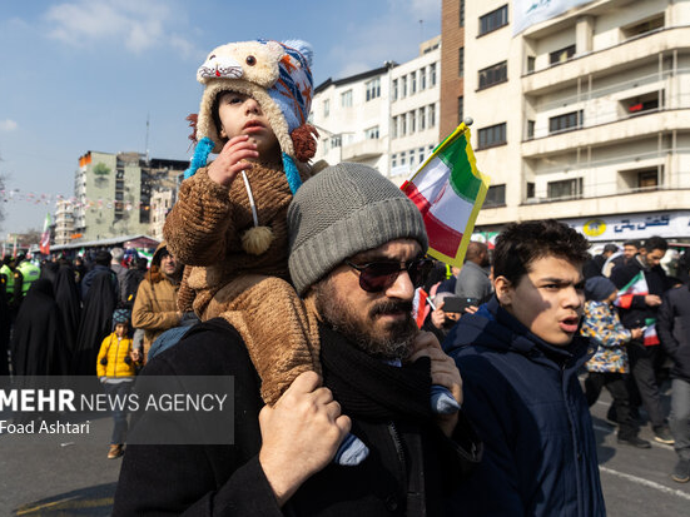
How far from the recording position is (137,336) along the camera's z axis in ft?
21.1

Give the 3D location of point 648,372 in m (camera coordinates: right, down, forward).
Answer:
(3.87, 1.46, 7.08)

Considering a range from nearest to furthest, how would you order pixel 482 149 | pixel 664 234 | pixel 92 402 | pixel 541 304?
pixel 541 304, pixel 92 402, pixel 664 234, pixel 482 149

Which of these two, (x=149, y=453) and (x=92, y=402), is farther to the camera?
(x=92, y=402)

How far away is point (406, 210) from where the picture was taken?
1.63 meters

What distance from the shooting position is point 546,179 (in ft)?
102

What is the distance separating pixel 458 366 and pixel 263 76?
4.71 ft

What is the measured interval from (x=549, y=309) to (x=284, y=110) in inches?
61.5

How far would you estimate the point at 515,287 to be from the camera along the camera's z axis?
277cm

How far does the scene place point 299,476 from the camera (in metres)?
1.25

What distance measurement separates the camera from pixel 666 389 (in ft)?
31.5

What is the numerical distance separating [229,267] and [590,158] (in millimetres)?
30717

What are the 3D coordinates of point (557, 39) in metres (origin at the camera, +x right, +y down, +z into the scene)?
(11.57, -11.92, 30.12)

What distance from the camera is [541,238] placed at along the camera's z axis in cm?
275

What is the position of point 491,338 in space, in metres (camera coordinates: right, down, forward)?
(0.67, 0.37, 2.54)

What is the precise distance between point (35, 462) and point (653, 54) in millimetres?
28213

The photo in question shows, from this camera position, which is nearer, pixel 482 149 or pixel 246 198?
pixel 246 198

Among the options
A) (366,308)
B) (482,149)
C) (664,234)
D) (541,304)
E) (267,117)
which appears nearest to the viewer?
(366,308)

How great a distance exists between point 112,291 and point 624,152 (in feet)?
87.2

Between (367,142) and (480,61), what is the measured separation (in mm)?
13674

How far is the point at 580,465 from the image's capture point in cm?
229

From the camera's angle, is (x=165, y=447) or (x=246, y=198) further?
(x=246, y=198)

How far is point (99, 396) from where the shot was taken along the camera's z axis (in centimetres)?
875
